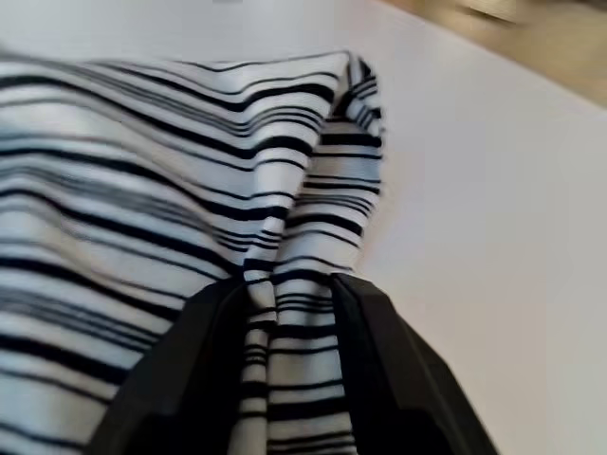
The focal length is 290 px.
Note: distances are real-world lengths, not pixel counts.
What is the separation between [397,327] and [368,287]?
0.016 metres

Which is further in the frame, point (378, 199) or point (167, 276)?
point (378, 199)

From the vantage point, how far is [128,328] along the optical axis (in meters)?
0.080

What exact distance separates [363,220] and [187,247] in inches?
2.64

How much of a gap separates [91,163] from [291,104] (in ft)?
0.232

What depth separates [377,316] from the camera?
0.069 m

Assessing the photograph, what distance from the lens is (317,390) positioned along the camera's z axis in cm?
8.3

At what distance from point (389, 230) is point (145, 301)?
0.093m

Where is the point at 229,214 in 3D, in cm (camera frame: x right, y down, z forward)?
(-2.5, -1.2, 10.1)

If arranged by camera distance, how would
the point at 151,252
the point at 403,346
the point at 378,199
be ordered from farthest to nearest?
the point at 378,199
the point at 151,252
the point at 403,346

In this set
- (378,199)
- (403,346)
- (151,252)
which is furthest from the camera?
(378,199)

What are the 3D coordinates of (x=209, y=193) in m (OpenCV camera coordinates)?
(-0.032, -0.019, 0.102)

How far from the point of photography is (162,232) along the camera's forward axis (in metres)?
0.089

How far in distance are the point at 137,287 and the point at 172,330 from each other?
1.05 inches

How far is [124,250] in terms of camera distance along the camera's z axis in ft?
0.277

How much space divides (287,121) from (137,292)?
0.078 m

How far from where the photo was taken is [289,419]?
0.267 feet

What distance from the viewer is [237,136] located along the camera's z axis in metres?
0.114

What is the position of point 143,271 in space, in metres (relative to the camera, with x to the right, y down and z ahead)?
(-0.046, 0.007, 0.085)

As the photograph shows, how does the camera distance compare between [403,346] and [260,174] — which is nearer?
[403,346]

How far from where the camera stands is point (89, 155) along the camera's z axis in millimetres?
88

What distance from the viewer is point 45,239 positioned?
0.078 metres

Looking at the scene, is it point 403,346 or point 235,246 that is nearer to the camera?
point 403,346
